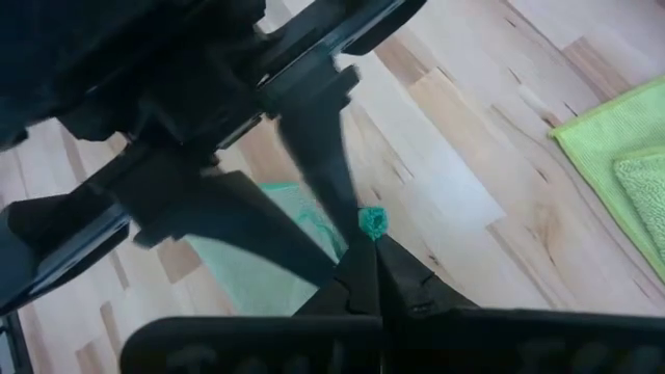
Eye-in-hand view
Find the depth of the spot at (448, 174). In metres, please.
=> 0.307 metres.
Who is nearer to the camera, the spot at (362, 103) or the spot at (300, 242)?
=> The spot at (300, 242).
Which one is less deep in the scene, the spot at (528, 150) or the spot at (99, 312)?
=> The spot at (528, 150).
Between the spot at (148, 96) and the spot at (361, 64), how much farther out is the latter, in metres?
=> 0.255 metres.
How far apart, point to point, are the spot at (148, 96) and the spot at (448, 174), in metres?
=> 0.264 metres.
